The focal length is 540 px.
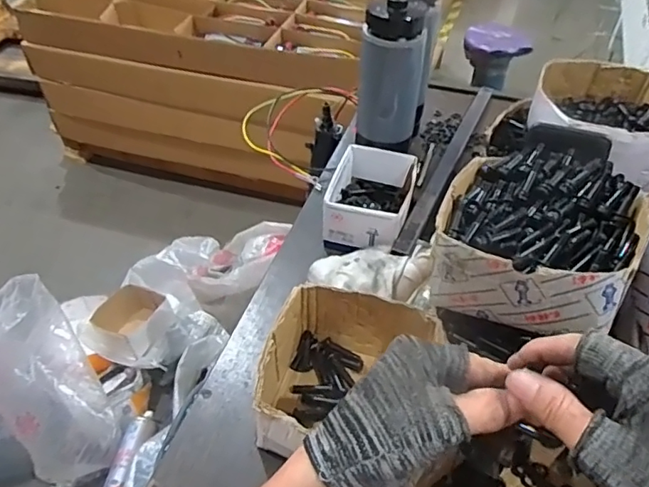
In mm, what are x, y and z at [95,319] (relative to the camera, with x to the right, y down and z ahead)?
(-509, 169, 1197)

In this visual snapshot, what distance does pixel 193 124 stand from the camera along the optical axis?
162.5cm

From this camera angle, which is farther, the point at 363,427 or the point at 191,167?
the point at 191,167

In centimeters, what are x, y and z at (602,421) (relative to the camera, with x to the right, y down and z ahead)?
(13.9, 8.9, 26.6)

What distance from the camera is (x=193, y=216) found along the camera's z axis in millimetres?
1820

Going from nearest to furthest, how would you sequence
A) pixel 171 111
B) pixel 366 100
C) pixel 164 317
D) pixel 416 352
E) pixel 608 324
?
pixel 416 352
pixel 608 324
pixel 366 100
pixel 164 317
pixel 171 111

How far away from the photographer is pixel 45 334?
1.03 meters

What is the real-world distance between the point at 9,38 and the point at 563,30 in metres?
2.46

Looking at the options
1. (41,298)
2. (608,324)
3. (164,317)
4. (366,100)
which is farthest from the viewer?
(164,317)

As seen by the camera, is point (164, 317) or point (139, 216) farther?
point (139, 216)

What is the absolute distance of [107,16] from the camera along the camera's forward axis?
144.8 cm

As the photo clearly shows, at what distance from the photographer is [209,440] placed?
1.498 ft

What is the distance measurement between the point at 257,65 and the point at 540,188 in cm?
111.0

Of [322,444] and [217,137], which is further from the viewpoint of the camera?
[217,137]

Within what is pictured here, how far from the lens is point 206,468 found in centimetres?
44.2

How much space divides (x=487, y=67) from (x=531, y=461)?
1660 millimetres

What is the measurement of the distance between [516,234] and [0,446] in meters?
1.03

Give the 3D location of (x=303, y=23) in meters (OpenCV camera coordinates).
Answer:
(-0.055, -0.577, 1.434)

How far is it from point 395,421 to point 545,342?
10.0cm

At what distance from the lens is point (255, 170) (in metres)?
1.69

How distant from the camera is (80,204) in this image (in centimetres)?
169.3

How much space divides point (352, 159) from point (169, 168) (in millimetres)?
1206

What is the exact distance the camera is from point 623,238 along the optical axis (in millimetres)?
417
